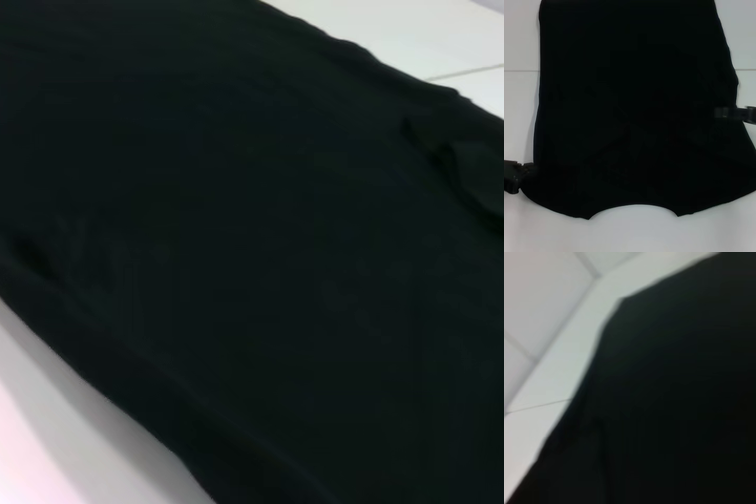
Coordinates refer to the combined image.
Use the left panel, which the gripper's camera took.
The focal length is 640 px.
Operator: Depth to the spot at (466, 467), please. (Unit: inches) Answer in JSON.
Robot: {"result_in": 10.3}
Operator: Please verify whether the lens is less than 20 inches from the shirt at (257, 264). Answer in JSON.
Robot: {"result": true}
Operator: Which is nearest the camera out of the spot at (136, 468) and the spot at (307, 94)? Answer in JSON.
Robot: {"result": "spot at (136, 468)"}
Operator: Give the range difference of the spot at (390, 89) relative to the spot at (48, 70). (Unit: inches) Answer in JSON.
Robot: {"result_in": 3.8}
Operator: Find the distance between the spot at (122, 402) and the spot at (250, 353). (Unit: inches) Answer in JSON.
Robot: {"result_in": 2.5}
